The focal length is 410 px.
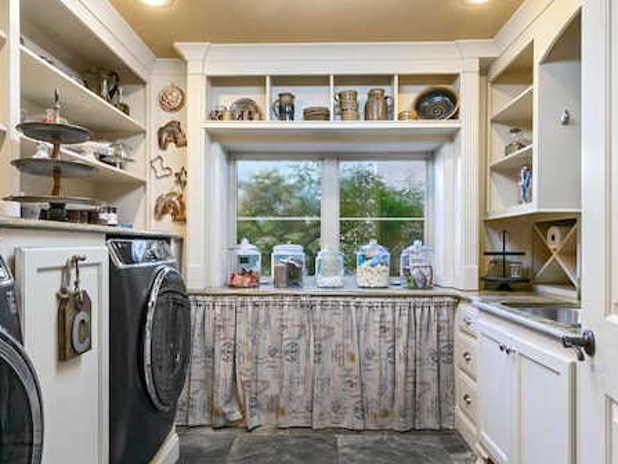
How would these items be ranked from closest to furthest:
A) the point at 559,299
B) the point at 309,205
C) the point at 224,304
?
the point at 559,299
the point at 224,304
the point at 309,205

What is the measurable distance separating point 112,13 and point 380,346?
2384mm

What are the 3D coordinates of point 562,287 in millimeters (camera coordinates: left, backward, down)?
(-1472, -2346, 324)

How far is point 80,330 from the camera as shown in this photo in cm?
118

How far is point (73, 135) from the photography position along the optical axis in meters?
1.54

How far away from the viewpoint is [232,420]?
2.41 m

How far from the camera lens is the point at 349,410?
2389 millimetres

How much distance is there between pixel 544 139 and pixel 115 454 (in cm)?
239

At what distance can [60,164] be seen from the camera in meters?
1.47

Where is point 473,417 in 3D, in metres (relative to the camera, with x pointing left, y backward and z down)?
(-0.88, -2.14, 1.00)

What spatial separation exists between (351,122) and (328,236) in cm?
83

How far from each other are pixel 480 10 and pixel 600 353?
78.8 inches

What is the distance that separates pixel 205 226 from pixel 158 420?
1268 millimetres

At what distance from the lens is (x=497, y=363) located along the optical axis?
1.83m

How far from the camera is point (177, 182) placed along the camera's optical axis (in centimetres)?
281

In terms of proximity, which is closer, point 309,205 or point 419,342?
point 419,342

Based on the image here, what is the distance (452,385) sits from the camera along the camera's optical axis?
241 cm

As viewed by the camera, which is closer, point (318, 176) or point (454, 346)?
point (454, 346)

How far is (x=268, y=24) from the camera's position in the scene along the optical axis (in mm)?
2400

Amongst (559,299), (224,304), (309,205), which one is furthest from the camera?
(309,205)

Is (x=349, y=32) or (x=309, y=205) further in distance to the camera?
(x=309, y=205)

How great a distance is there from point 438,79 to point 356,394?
6.99 feet

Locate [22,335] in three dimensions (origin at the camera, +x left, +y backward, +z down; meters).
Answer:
(0.69, -0.97, 0.25)
